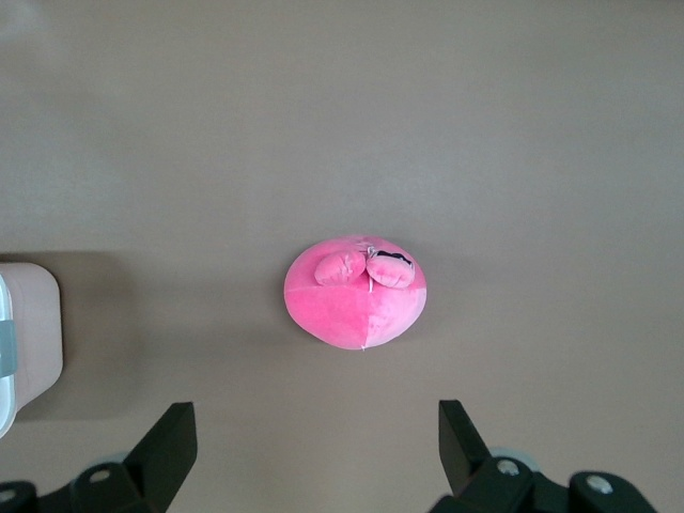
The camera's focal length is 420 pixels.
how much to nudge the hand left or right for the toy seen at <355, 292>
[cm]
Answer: 2.6 cm to the right
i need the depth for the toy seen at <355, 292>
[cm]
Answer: 48.1 cm
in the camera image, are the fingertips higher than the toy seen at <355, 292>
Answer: no
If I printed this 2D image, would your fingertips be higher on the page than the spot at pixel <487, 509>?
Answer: yes
